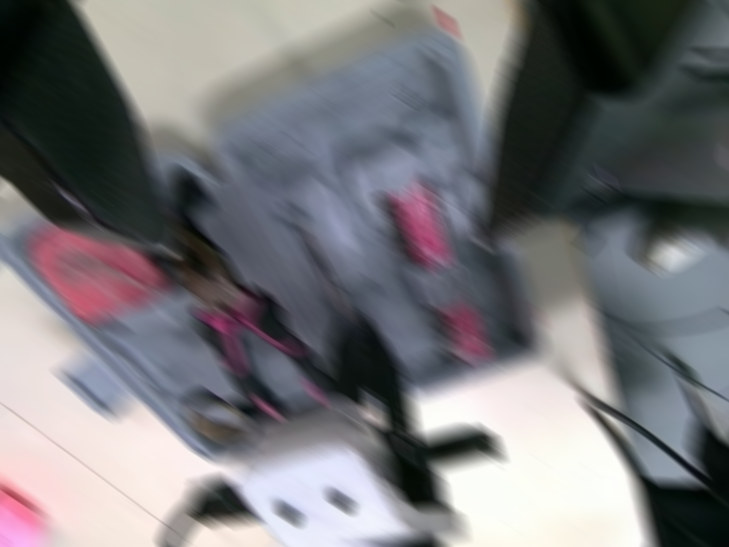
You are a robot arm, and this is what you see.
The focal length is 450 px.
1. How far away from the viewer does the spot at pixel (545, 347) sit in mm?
312
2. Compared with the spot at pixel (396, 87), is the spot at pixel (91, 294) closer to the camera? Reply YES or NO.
NO.
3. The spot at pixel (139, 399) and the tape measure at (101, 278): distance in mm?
93
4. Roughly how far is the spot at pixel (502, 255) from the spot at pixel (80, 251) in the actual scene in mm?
222
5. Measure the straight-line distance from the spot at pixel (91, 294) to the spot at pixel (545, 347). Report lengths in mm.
285
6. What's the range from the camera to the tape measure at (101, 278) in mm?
234
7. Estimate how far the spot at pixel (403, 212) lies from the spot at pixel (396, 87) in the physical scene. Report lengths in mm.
60
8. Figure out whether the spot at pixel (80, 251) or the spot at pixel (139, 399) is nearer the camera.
spot at pixel (80, 251)
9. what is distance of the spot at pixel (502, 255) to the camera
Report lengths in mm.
251
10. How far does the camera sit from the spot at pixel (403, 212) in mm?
230
